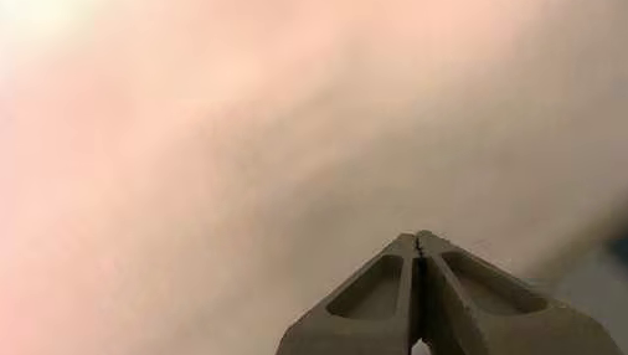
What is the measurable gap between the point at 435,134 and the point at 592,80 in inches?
2.49

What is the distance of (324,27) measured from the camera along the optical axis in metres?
0.190

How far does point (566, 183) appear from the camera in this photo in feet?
0.660

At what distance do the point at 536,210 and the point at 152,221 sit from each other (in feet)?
0.485

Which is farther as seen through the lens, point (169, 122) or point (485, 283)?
point (169, 122)

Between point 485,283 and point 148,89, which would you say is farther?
point 148,89

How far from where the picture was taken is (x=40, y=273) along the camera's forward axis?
217mm

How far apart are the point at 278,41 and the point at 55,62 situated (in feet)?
0.253

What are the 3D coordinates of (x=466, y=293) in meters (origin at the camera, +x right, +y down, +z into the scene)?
(0.028, 0.021, 0.095)

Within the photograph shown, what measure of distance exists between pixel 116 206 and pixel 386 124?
0.105m

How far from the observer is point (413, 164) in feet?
0.660

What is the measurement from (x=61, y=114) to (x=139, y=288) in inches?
2.78

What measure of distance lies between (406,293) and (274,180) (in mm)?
113

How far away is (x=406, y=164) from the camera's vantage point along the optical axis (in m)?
0.201

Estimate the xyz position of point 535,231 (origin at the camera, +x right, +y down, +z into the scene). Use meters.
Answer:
(0.089, 0.022, 0.207)

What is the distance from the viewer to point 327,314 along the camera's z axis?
0.301 feet

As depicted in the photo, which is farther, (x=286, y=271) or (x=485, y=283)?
(x=286, y=271)

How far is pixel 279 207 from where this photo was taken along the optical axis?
20.7 cm

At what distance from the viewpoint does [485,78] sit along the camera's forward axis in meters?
0.192

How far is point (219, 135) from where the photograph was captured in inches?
7.92

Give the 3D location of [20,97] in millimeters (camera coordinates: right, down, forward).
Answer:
(-101, -28, 200)
